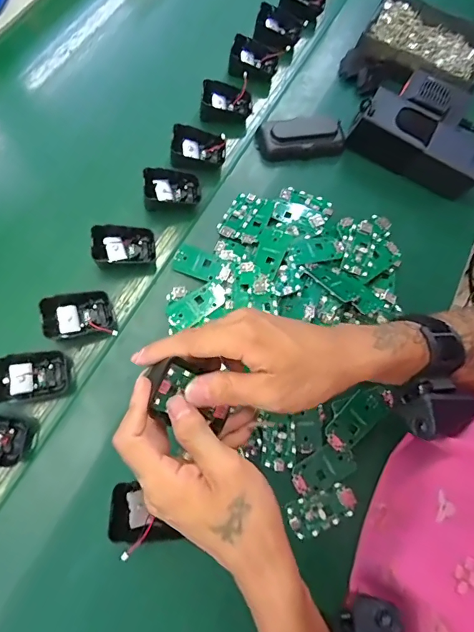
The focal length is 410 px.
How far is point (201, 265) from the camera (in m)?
0.45
